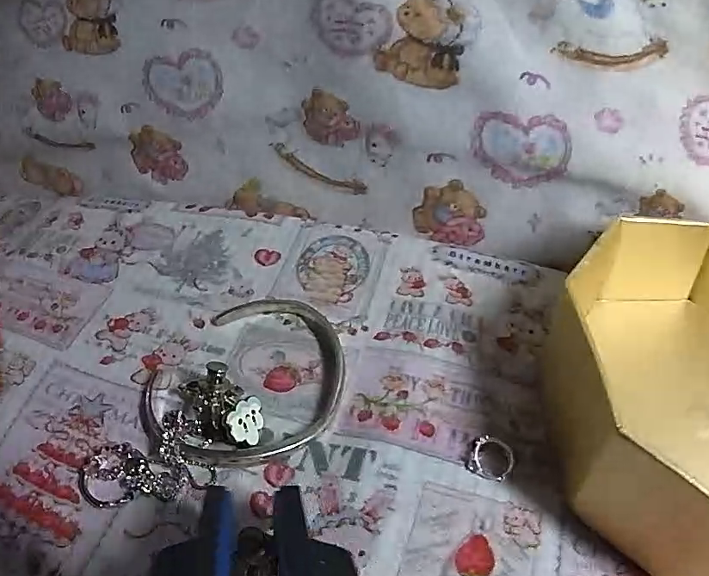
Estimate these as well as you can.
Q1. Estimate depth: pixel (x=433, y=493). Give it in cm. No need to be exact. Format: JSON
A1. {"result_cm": 13}

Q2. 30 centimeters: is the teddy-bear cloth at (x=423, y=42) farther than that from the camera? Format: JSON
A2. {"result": false}

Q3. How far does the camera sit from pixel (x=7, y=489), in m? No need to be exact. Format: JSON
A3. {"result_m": 0.13}

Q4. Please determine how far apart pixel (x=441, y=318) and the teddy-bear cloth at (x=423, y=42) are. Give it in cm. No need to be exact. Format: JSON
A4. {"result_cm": 9}

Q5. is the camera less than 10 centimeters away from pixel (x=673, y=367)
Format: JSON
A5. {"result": false}

